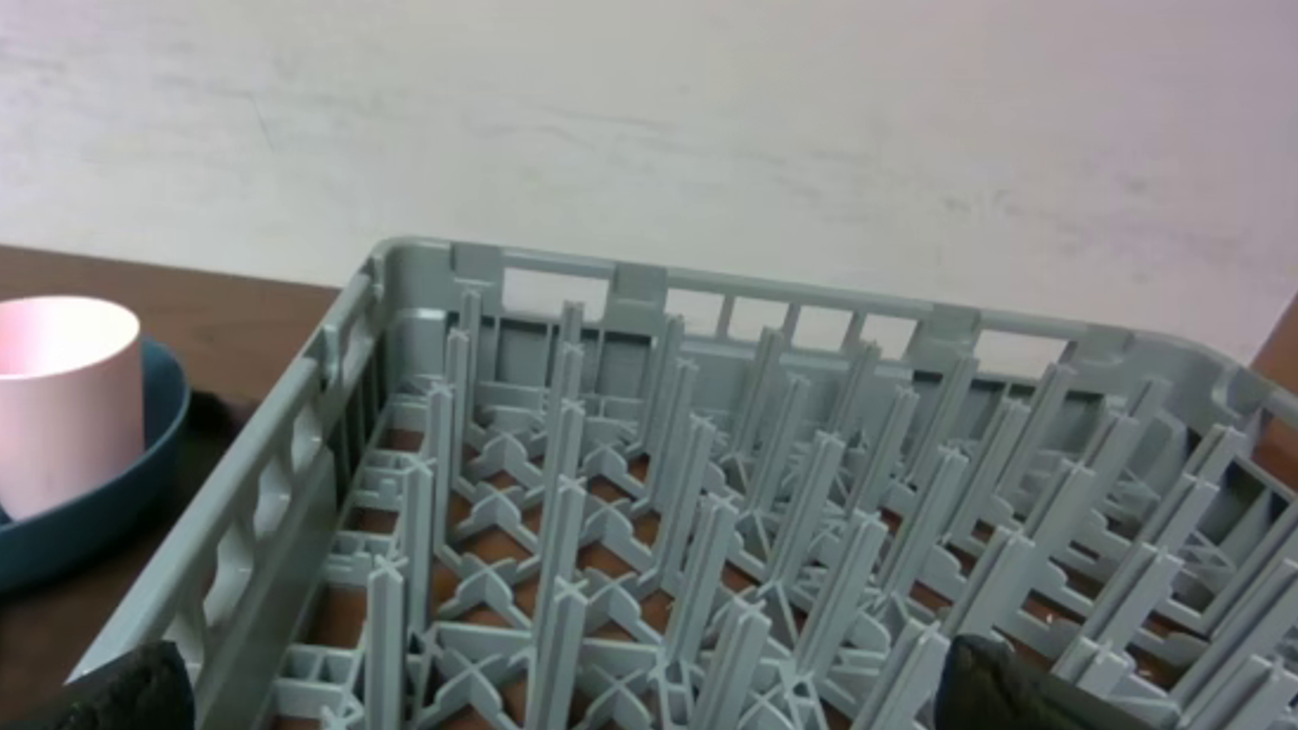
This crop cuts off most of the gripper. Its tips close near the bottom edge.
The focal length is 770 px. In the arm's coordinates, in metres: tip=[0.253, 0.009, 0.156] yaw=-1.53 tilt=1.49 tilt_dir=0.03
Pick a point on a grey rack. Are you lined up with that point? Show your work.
Grey rack: pixel (815, 506)
Where the gripper would land if it went straight down: below the picture
Offset right in the picture ≈ 0.128 m
Offset up in the picture ≈ 0.212 m
Picture right, in the arm's axes = (cos(yaw), sin(yaw)) = (cos(-1.53), sin(-1.53)) = (0.041, -0.999)
Picture up, in the arm's axes = (-sin(yaw), cos(yaw)) = (0.999, 0.041)
Move = offset right * picture right + offset up * picture up = 0.128 * (0.041, -0.999) + 0.212 * (0.999, 0.041) = (0.217, -0.119) m
Goal = tip + move = (0.253, 0.009) + (0.217, -0.119) = (0.470, -0.110) m
Distance to move = sqrt(0.217^2 + (-0.119)^2) = 0.247 m
Lined up (within 0.02 m)? 0.247 >= 0.02, so no
